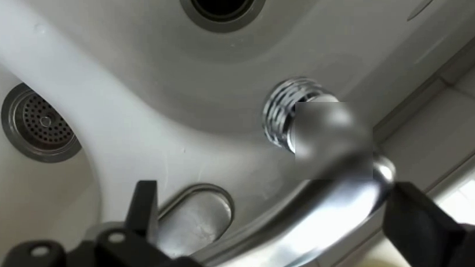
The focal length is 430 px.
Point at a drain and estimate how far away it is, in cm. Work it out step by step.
Pixel: (40, 135)
Edge pixels: (5, 98), (66, 159)
Span in the image = sqrt((66 - 5)^2 + (159 - 98)^2) = 86 px
Physical span ≈ 11.1 cm
Distance = focal length * physical span / span in the image = 430 * 11.1 / 86 = 55.5 cm
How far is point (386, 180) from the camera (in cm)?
15.5
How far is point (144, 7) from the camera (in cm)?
55.3
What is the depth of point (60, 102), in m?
0.343
